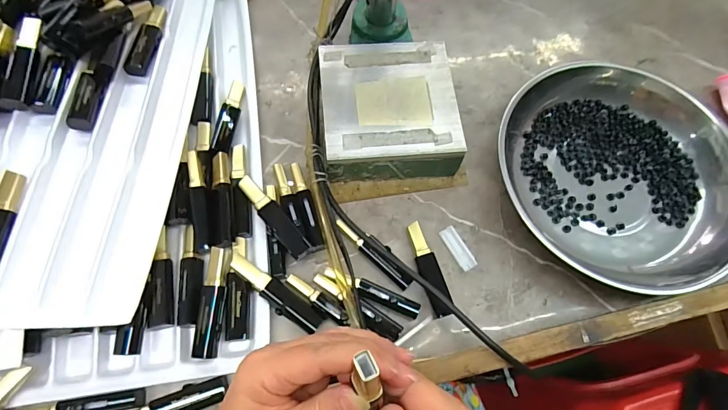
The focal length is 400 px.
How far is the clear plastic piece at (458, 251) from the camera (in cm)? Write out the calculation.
Edges: (445, 228), (472, 268)
Actual size ≈ 4.4 cm
Apparent size = √((472 - 445)² + (268 - 228)²) = 48 px
Distance from the camera = focal length · actual size / apparent size = 400 · 4.4 / 48 = 36.7 cm
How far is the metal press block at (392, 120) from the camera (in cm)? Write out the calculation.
Edges: (320, 111), (459, 111)
Actual size ≈ 13.1 cm
Apparent size = 459 - 320 = 139 px
Distance from the camera = focal length · actual size / apparent size = 400 · 13.1 / 139 = 37.7 cm
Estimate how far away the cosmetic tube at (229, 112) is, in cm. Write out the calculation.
Edges: (239, 80), (217, 151)
Actual size ≈ 7.1 cm
Apparent size = √((239 - 217)² + (151 - 80)²) = 74 px
Distance from the camera = focal length · actual size / apparent size = 400 · 7.1 / 74 = 38.4 cm
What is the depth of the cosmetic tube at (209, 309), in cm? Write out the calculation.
Edges: (219, 247), (203, 359)
Actual size ≈ 8.8 cm
Apparent size = √((219 - 203)² + (359 - 247)²) = 113 px
Distance from the camera = focal length · actual size / apparent size = 400 · 8.8 / 113 = 31.2 cm
